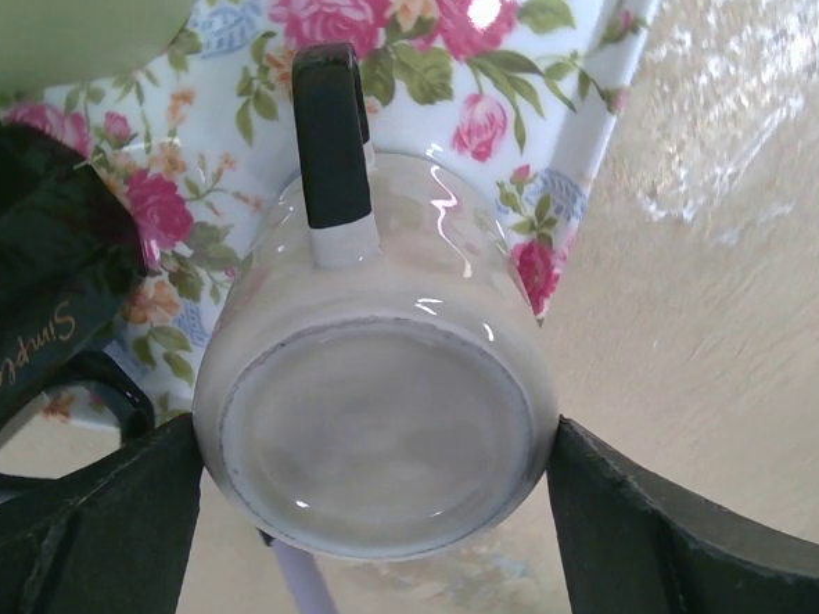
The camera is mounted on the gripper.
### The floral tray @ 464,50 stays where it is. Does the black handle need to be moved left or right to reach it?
right

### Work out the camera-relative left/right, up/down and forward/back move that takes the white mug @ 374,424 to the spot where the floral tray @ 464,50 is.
right 2.3 centimeters, then up 10.1 centimeters, then forward 5.3 centimeters

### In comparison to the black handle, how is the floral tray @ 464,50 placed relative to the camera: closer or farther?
farther

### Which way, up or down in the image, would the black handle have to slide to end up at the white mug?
down

